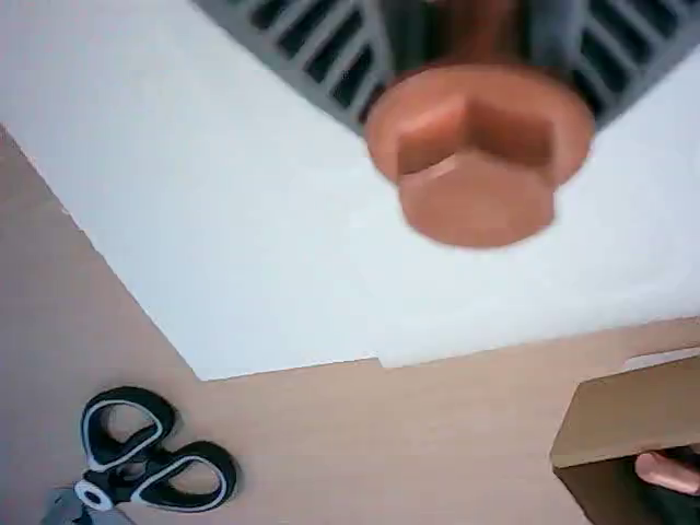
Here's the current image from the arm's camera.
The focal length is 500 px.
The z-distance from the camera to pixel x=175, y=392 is 25 cm.
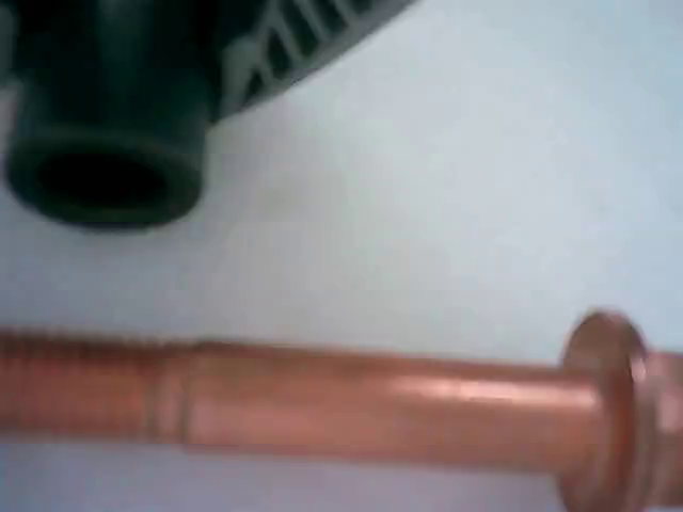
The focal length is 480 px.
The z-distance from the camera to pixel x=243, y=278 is 14 cm.
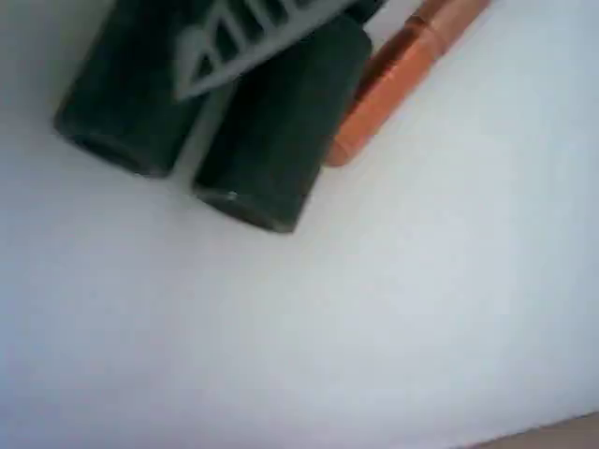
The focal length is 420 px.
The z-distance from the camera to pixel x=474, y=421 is 14 cm.
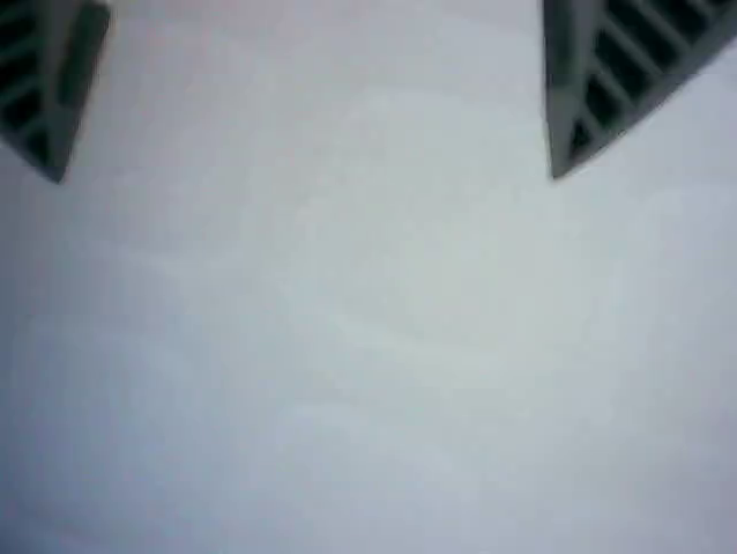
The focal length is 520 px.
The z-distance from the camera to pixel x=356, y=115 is 23 cm.
